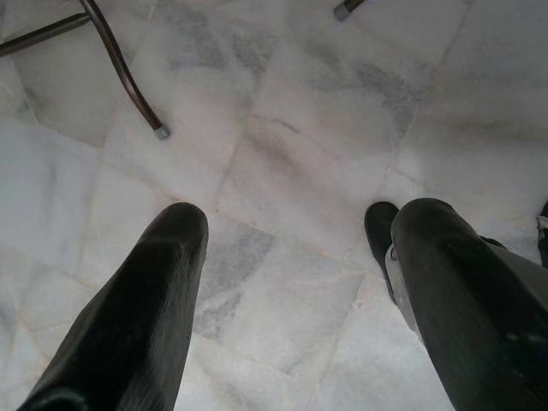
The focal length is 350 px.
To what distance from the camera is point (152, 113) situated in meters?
0.61

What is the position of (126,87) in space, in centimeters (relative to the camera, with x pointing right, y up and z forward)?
(-25.1, 19.5, 58.0)

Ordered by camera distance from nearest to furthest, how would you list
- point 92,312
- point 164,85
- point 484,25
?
point 92,312 < point 484,25 < point 164,85

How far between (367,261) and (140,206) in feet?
1.42

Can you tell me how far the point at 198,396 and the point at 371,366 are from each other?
1.090ft

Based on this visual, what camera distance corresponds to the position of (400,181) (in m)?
0.59

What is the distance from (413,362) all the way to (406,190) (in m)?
0.29

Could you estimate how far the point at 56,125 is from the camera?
2.275ft

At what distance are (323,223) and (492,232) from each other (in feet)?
0.91

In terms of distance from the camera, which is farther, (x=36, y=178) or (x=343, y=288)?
(x=36, y=178)

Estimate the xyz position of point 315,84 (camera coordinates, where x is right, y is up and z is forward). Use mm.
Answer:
(67, 208, 602)

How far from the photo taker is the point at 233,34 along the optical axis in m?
0.62

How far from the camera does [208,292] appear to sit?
25.63 inches

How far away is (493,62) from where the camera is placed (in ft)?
1.82

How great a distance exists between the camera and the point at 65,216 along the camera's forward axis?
700 millimetres

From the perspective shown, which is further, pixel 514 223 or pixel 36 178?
pixel 36 178

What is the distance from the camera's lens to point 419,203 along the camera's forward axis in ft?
0.32

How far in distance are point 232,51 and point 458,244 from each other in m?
0.62

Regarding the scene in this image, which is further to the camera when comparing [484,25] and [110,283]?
[484,25]

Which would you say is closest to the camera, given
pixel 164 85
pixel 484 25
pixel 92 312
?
pixel 92 312

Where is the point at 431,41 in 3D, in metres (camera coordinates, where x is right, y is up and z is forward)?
(0.252, 0.267, 0.568)

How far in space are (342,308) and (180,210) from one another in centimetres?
56.2

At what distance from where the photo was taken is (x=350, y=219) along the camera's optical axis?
0.60 metres
